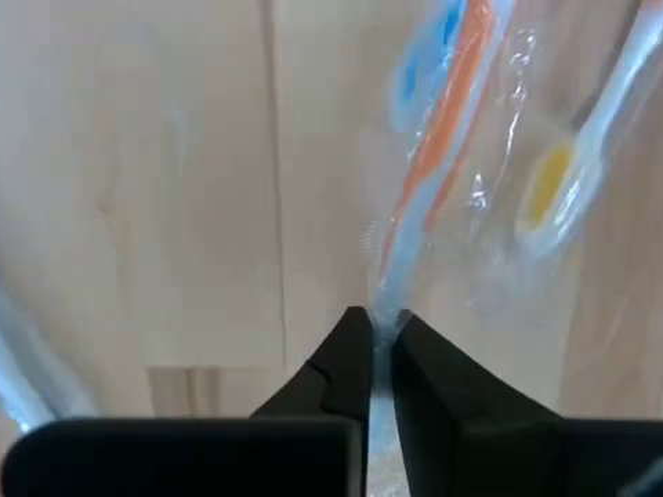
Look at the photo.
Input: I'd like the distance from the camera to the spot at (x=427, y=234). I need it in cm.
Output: approx. 12.8cm
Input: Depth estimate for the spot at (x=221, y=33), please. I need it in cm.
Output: approx. 11.3cm
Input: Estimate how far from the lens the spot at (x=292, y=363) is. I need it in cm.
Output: approx. 14.0cm
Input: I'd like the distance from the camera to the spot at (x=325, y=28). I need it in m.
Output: approx. 0.113m
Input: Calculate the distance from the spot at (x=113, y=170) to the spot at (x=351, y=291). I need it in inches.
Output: approx. 2.9in
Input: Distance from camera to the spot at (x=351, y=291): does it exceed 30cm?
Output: no
